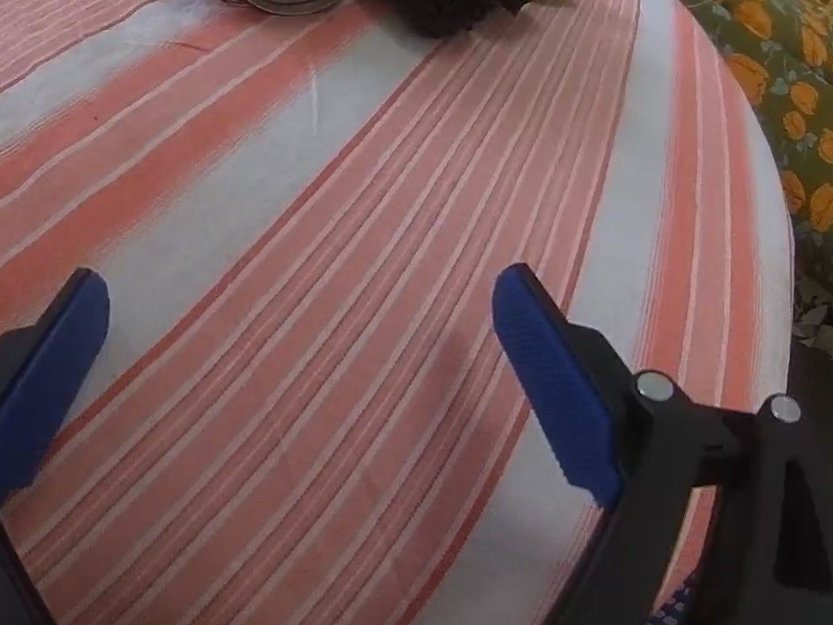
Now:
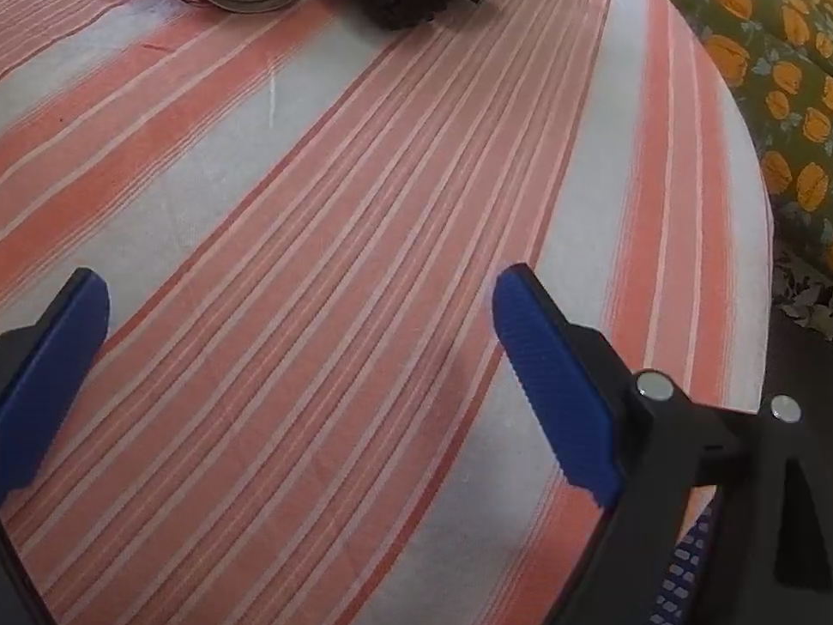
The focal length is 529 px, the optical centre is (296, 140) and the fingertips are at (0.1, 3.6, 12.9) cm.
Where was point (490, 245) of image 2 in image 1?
[533, 260]
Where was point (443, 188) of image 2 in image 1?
[486, 202]
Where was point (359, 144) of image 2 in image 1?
[403, 154]
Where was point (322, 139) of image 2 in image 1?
[365, 148]
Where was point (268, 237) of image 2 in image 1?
[314, 247]
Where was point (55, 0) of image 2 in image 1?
out of view
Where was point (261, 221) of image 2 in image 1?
[307, 231]
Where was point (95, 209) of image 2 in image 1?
[134, 214]
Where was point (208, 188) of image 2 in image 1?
[251, 195]
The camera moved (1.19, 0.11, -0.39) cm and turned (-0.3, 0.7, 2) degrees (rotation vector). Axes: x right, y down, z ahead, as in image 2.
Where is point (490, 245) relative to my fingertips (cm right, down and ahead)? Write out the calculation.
In image 1: (533, 260)
Lens distortion: too large to triangulate
Depth by eye ≈ 14.7 cm
Right of the camera ≈ 5.7 cm
Down from the camera ≈ 3.1 cm
Offset = (right, down, depth) − fingertips = (5.7, 3.1, 14.7) − (0.1, 3.6, 12.9) = (5.6, -0.5, 1.8) cm
Is that point where the fingertips would close? no
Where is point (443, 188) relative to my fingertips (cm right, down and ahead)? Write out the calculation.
In image 1: (486, 202)
Lens distortion: too large to triangulate
Depth by eye ≈ 16.1 cm
Right of the camera = (x − centre x) × depth / focal length = (443 − 296) × 16.1 / 529 = 4.5 cm
Down from the camera = (y − centre y) × depth / focal length = (188 − 140) × 16.1 / 529 = 1.5 cm
Offset = (right, down, depth) − fingertips = (4.5, 1.5, 16.1) − (0.1, 3.6, 12.9) = (4.4, -2.1, 3.2) cm
Is that point where the fingertips would close? no
